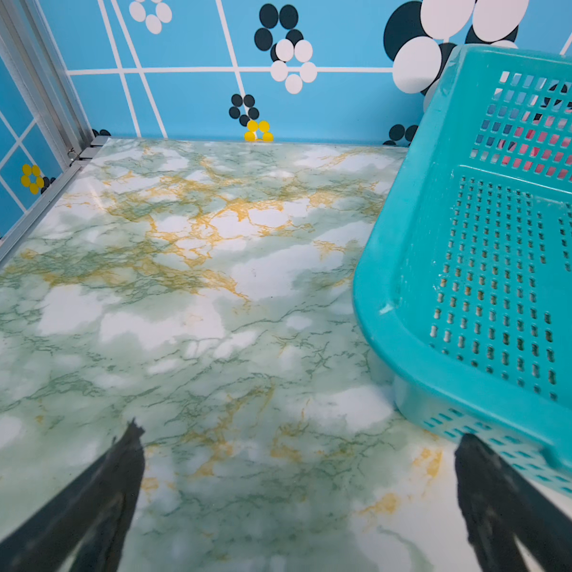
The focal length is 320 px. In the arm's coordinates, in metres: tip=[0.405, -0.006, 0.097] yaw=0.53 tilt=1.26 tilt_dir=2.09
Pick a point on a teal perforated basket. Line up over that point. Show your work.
Teal perforated basket: pixel (380, 317)
Spot straight below the gripper: (290, 514)
Offset right in the image ≈ 0.031 m
Offset up in the image ≈ 0.040 m
Image right, in the arm's axes = (cos(yaw), sin(yaw)) = (cos(0.53), sin(0.53)) = (0.863, 0.506)
Image up, in the arm's axes = (-sin(yaw), cos(yaw)) = (-0.506, 0.863)
Move = offset right * image right + offset up * image up = 0.031 * (0.863, 0.506) + 0.040 * (-0.506, 0.863) = (0.007, 0.050) m
New position = tip + move = (0.405, -0.006) + (0.007, 0.050) = (0.412, 0.044) m
Distance to move = sqrt(0.007^2 + 0.050^2) = 0.050 m
Lined up already (within 0.02 m)? 0.050 >= 0.02, so no
